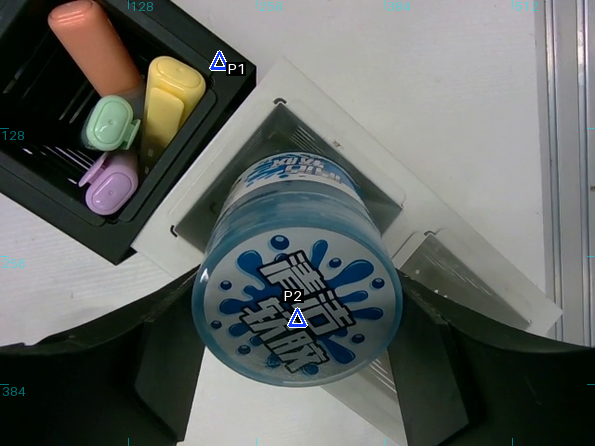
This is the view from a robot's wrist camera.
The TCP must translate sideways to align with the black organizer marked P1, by 3.2cm left.
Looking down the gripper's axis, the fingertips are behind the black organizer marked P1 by 6.9cm.
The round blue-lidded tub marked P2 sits 10.9cm from the camera.
